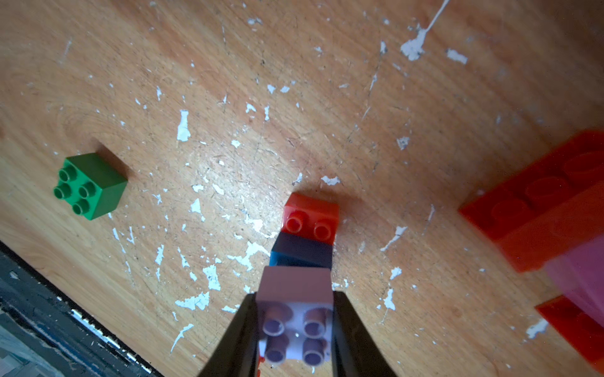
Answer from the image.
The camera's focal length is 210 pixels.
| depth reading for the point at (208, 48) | 5 inches. |
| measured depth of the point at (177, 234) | 7 inches. |
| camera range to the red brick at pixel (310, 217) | 5 inches. |
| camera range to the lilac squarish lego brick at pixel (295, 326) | 3 inches. |
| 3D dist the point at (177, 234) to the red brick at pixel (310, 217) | 5 inches. |
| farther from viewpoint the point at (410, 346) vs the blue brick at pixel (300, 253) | The point at (410, 346). |
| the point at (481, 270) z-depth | 5 inches. |
